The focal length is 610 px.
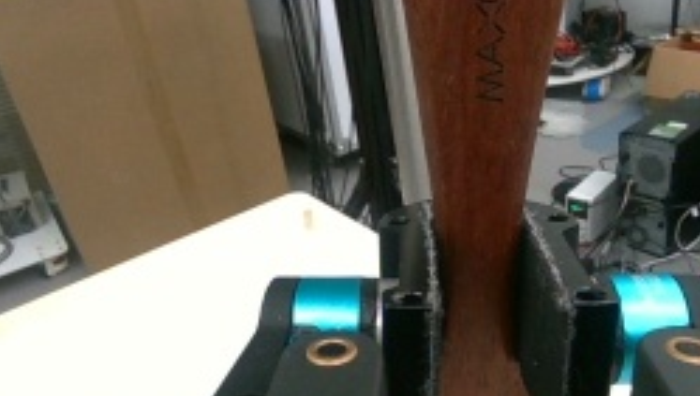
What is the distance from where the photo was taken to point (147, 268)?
2.494 ft

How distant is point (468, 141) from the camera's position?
82 millimetres

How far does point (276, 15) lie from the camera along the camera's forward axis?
7.743 ft

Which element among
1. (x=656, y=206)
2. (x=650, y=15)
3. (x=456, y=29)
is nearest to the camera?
(x=456, y=29)

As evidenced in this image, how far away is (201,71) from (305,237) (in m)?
1.416

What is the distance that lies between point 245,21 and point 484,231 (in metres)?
2.088

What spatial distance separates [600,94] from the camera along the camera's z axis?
115.02 inches

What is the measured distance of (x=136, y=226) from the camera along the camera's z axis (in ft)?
6.923

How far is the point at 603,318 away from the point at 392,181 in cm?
161.7

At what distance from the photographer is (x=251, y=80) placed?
84.06 inches

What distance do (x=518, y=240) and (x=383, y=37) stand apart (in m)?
1.493

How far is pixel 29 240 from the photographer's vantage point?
2193mm

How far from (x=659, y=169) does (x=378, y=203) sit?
2.531 ft

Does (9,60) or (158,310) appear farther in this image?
(9,60)

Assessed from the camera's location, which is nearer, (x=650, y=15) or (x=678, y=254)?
(x=678, y=254)

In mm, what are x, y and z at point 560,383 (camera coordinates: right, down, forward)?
(27, 24, 76)

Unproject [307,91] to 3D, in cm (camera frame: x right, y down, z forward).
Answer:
(-10.2, -27.0, 159.1)

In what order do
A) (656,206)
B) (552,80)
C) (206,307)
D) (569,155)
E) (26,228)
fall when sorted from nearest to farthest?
(206,307), (656,206), (26,228), (569,155), (552,80)

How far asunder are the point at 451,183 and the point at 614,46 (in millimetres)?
3439

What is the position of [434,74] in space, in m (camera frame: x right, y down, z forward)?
(0.011, -0.016, 0.078)

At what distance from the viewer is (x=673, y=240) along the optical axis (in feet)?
5.358

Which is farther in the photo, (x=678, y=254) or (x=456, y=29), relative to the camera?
(x=678, y=254)

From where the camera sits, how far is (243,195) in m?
2.249
